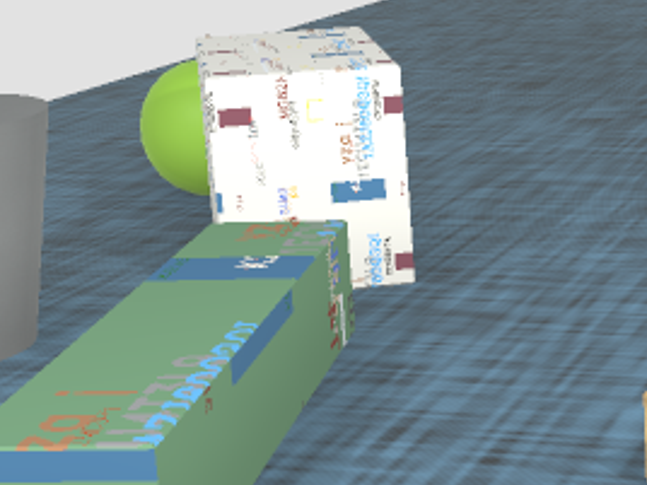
- Camera-to-box at (310, 141) range?
- 598 mm.
- The surface at (155, 437) vs the surface at (317, 348), which is nearer the lens?
- The surface at (155, 437).
- the depth at the surface at (493, 131)?
- 886 mm.
- Of the surface at (426, 150) and the surface at (167, 285), which one is farther from the camera?
- The surface at (426, 150).
- I want to know how far the surface at (88, 346) is from the camera.
- 441 mm.
- Judging from the image, how far is the surface at (493, 131) from the box at (310, 141)?
- 303 mm.
